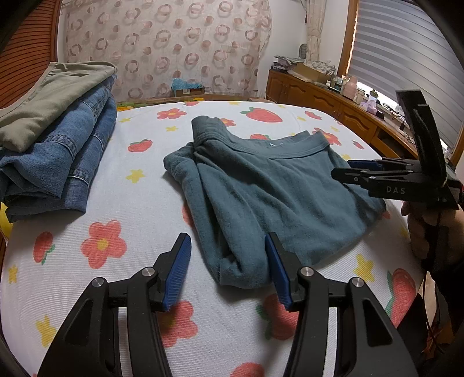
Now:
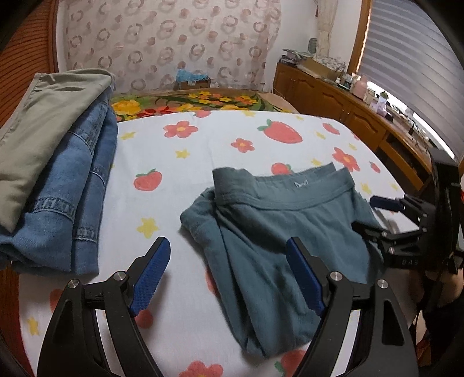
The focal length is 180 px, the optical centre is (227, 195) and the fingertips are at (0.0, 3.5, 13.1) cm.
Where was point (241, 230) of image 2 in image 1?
[214, 163]
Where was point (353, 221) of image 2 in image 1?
[331, 170]
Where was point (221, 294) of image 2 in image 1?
[194, 219]
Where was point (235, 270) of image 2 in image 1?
[208, 191]
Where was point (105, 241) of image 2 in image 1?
[96, 189]
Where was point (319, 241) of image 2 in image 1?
[293, 178]
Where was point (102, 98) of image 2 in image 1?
[106, 83]
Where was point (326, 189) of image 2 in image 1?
[302, 148]
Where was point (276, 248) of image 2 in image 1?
[249, 178]
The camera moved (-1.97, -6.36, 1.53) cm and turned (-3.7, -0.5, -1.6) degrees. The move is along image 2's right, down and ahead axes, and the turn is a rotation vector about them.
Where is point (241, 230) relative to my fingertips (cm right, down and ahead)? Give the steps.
Match in image 1: (214, 163)
Lens distortion: small
With the camera's turn undone = (214, 163) rotated by (3.7, 0.5, 1.6) degrees = (216, 151)
Parallax in y = 151 − 230 = -79 px
Pixels from centre = 151 − 195 = -44 px
Depth = (focal length × move down − pixels from centre × move ahead) ÷ parallax = (180 × (-6.36) − (-44) × 1.53) ÷ (-79) = (-1144.8 − (-67.32)) ÷ (-79) = -1077.48 ÷ (-79) = 13.6 cm
Right of the camera = (x − centre x) × depth ÷ focal length = (241 − 227) × 13.6 ÷ 180 = 1.1 cm
Down from the camera = (y − centre y) × depth ÷ focal length = (230 − 195) × 13.6 ÷ 180 = 2.6 cm
From the fingertips = (right, down, depth) − fingertips = (1.1, 2.6, 13.6) − (0.0, 3.5, 13.1) = (1.1, -0.9, 0.5) cm
Between the fingers? maybe
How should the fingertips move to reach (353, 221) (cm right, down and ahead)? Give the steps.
Match in image 1: (331, 170)
Lens distortion: too large to triangulate
Depth ≈ 16.7 cm
Right of the camera ≈ 14.4 cm
Down from the camera ≈ 2.9 cm
From the fingertips = (right, down, depth) − fingertips = (14.4, 2.9, 16.7) − (0.0, 3.5, 13.1) = (14.4, -0.6, 3.6) cm
Between the fingers? no
